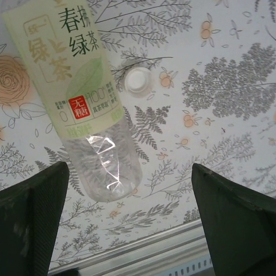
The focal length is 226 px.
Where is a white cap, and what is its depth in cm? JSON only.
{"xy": [138, 80], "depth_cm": 22.6}
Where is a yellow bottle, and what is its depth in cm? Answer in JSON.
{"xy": [69, 80], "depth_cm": 15.9}
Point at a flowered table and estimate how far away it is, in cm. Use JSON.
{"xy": [244, 52], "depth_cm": 24.6}
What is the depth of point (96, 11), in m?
0.196
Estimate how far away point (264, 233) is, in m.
0.069
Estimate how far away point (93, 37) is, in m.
0.162
